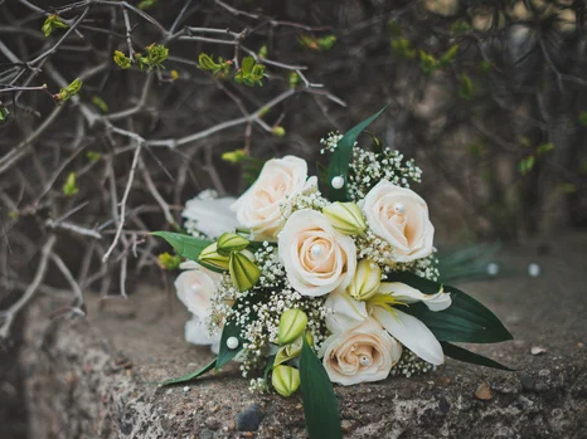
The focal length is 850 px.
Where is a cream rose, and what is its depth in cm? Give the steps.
Pixel: (315, 254)
Edge pixels: (292, 214), (336, 288)
Size in the image = √((336 − 292)² + (288 − 214)²) = 86 px
Physical size ≈ 6.7 cm
Depth = focal length × physical size / size in the image = 850 × 6.7 / 86 = 66.2 cm
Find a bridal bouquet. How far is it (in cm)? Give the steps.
Pixel: (325, 282)
Edge pixels: (155, 233), (507, 338)
Size in the image = √((507 − 155)² + (338 − 233)²) = 367 px
Physical size ≈ 29.6 cm
Depth = focal length × physical size / size in the image = 850 × 29.6 / 367 = 68.6 cm
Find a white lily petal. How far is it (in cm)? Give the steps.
Pixel: (411, 333)
Edge pixels: (376, 307), (444, 360)
Size in the image = √((444 − 376)² + (360 − 307)²) = 86 px
Physical size ≈ 6.8 cm
Depth = focal length × physical size / size in the image = 850 × 6.8 / 86 = 67.2 cm
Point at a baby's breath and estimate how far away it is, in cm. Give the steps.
Pixel: (374, 167)
Edge pixels: (321, 151), (421, 179)
Size in the image = √((421 − 321)² + (179 − 151)²) = 104 px
Physical size ≈ 8.9 cm
Depth = focal length × physical size / size in the image = 850 × 8.9 / 104 = 72.7 cm
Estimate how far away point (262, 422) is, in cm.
67.6
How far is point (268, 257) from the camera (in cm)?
71.3
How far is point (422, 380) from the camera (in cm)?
70.8
